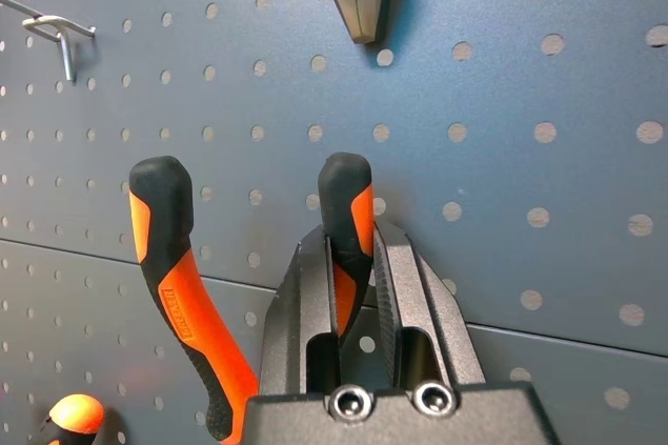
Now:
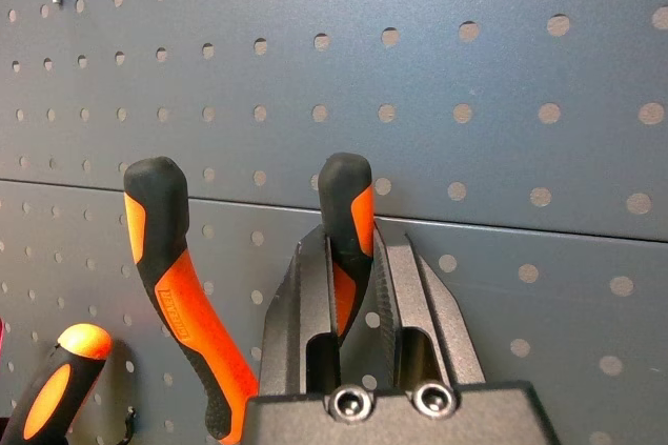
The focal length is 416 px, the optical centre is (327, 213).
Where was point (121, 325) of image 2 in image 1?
[115, 395]
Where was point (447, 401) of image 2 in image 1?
on the gripper
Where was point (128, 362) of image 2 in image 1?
[120, 433]
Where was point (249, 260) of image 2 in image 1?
[243, 340]
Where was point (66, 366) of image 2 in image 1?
[55, 443]
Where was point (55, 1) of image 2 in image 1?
[69, 79]
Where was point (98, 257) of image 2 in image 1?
[96, 324]
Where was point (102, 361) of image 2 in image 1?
[92, 435]
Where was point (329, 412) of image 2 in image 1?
on the gripper
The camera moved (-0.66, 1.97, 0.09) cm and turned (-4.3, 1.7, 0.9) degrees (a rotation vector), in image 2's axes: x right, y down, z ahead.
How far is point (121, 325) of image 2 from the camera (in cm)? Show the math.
In image 1: (115, 395)
Lens distortion: small
Without the rotation = (115, 395) rotated by (4.3, -1.7, -0.9) degrees = (108, 365)
Parallax in y = 365 - 325 = 40 px
Pixels from centre = 365 - 213 = 152 px
Depth = (focal length * move down - pixels from centre * move ahead) / parallax = (416 * 1.97 - 152 * 0.09) / 40 = (819.52 - 13.68) / 40 = 805.84 / 40 = 20.1 cm
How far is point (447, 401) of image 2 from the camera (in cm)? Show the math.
In image 1: it moves with the camera, so can't triangulate
Estimated depth: about 6.2 cm
